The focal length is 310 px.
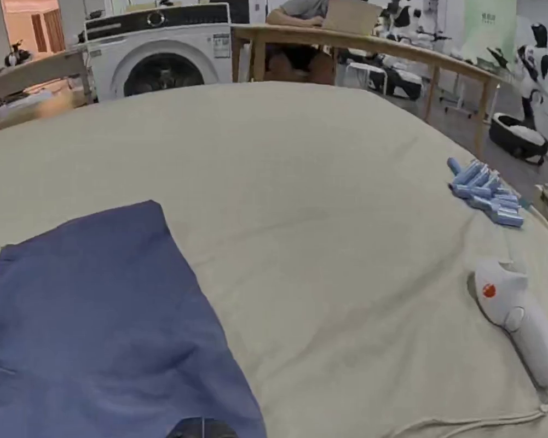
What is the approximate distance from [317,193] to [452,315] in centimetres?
19.7

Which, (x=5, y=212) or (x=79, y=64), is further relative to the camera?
(x=79, y=64)

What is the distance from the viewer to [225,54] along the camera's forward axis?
122.0 cm

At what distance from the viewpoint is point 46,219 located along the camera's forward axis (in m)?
0.296

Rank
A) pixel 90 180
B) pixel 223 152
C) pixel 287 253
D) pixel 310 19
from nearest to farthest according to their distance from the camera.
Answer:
pixel 287 253
pixel 90 180
pixel 223 152
pixel 310 19

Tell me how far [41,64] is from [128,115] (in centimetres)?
88.5

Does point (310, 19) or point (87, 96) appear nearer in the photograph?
point (87, 96)

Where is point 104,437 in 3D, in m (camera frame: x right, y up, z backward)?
(-0.098, -0.130, -0.134)

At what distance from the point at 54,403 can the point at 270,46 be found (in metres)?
2.013

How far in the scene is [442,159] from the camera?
1.782 feet

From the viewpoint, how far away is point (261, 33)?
120.8 centimetres

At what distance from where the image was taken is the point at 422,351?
0.662ft

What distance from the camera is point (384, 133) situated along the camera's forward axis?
61.0 cm

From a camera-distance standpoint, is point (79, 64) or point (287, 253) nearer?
point (287, 253)

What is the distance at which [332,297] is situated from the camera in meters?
0.236

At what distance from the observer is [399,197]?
1.268 feet

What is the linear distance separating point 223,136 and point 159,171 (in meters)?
0.152

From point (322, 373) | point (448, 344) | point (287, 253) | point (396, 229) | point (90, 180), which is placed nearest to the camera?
point (322, 373)

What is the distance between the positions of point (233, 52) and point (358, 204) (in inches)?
45.76

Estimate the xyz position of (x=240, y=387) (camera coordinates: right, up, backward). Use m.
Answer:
(-0.018, -0.104, -0.173)

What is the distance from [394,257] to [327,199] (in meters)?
0.105

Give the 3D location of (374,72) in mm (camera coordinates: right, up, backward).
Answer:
(919, 1293, -2532)

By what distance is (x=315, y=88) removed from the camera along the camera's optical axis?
895 millimetres
